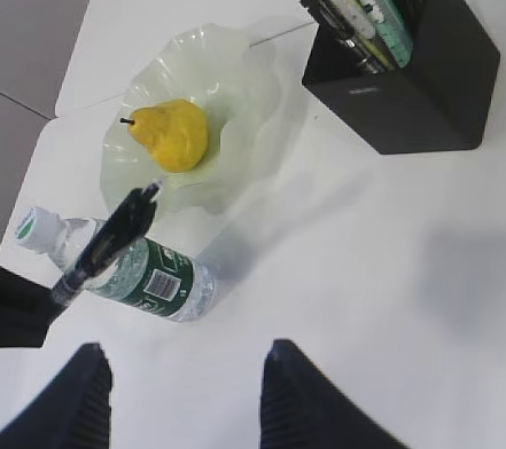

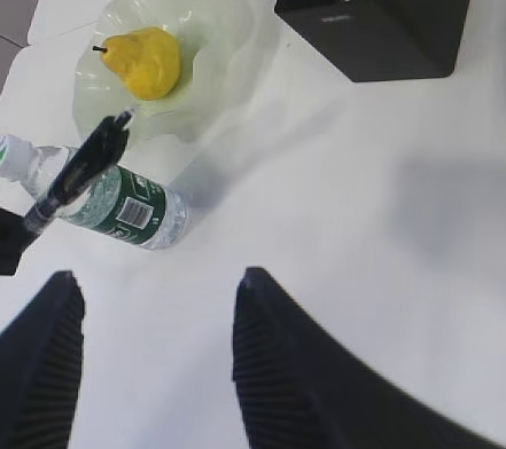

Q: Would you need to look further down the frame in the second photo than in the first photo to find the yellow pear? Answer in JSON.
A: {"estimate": "no"}
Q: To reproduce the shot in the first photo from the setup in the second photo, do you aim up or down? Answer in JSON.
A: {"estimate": "up"}
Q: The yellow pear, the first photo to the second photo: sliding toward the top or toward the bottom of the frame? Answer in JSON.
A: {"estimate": "toward the top"}
